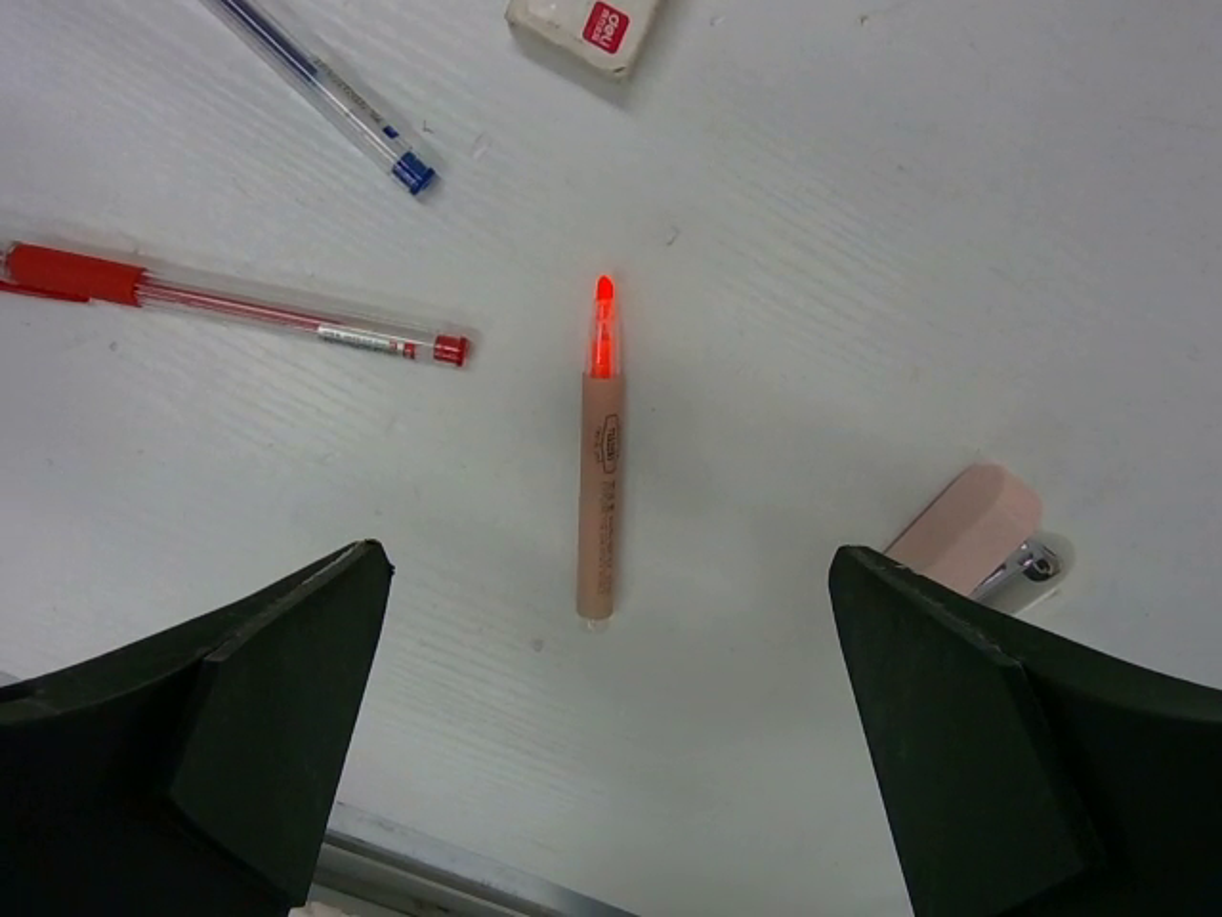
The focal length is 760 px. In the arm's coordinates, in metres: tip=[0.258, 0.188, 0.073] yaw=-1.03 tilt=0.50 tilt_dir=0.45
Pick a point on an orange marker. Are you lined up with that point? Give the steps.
Orange marker: at (604, 373)
Going straight down, the gripper lands at: (596, 447)
Gap right in the image ≈ 0.003 m
Gap up in the image ≈ 0.020 m
Image right, in the arm's axes = (cos(yaw), sin(yaw)) = (cos(-1.03), sin(-1.03)) = (0.515, -0.857)
Image up, in the arm's axes = (-sin(yaw), cos(yaw)) = (0.857, 0.515)
Move = gap right · image right + gap up · image up = 0.003 · (0.515, -0.857) + 0.020 · (0.857, 0.515) = (0.019, 0.008) m
Target = tip + move = (0.258, 0.188) + (0.019, 0.008) = (0.277, 0.196) m
Distance to move = √(0.019² + 0.008²) = 0.021 m
Lined up (within 0.02 m)? 0.021 ≥ 0.02, so no
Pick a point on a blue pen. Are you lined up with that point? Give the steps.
Blue pen: at (363, 115)
Going straight down, the gripper lands at: (596, 447)
Gap right in the image ≈ -0.054 m
Gap up in the image ≈ 0.085 m
Image right, in the arm's axes = (cos(yaw), sin(yaw)) = (cos(-1.03), sin(-1.03)) = (0.515, -0.857)
Image up, in the arm's axes = (-sin(yaw), cos(yaw)) = (0.857, 0.515)
Move = gap right · image right + gap up · image up = -0.054 · (0.515, -0.857) + 0.085 · (0.857, 0.515) = (0.045, 0.090) m
Target = tip + move = (0.258, 0.188) + (0.045, 0.090) = (0.303, 0.278) m
Distance to move = √(0.045² + 0.090²) = 0.101 m
Lined up (within 0.02 m)? 0.101 ≥ 0.02, so no
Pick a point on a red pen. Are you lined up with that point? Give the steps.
Red pen: at (44, 272)
Going straight down, the gripper lands at: (596, 447)
Gap right in the image ≈ -0.136 m
Gap up in the image ≈ 0.051 m
Image right, in the arm's axes = (cos(yaw), sin(yaw)) = (cos(-1.03), sin(-1.03)) = (0.515, -0.857)
Image up, in the arm's axes = (-sin(yaw), cos(yaw)) = (0.857, 0.515)
Move = gap right · image right + gap up · image up = -0.136 · (0.515, -0.857) + 0.051 · (0.857, 0.515) = (-0.026, 0.143) m
Target = tip + move = (0.258, 0.188) + (-0.026, 0.143) = (0.232, 0.331) m
Distance to move = √((-0.026)² + 0.143²) = 0.145 m
Lined up (within 0.02 m)? 0.145 ≥ 0.02, so no
